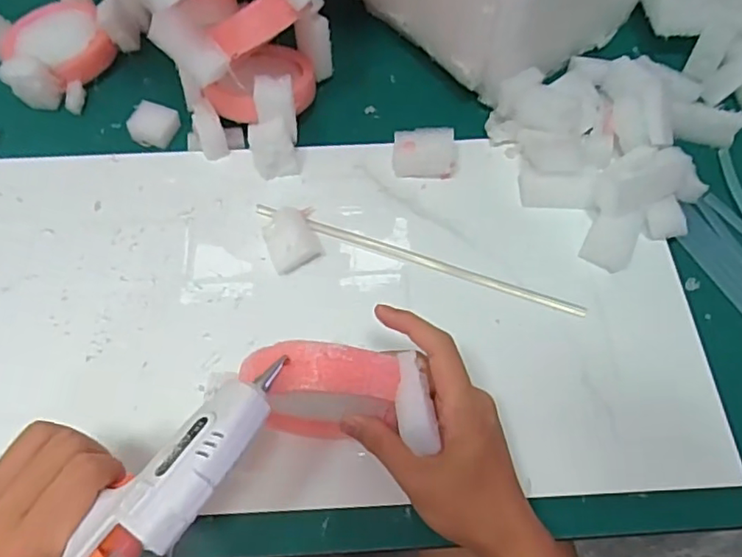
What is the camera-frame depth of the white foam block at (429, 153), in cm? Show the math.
Opposite edges: (392, 152), (457, 152)
Physical span across the view ≈ 5.5 cm
Span in pixels = 457 − 392 = 65 px
Focal length ≈ 590 px
Distance from the camera = focal length × physical span ÷ span in pixels = 590 × 5.5 ÷ 65 = 49.9 cm
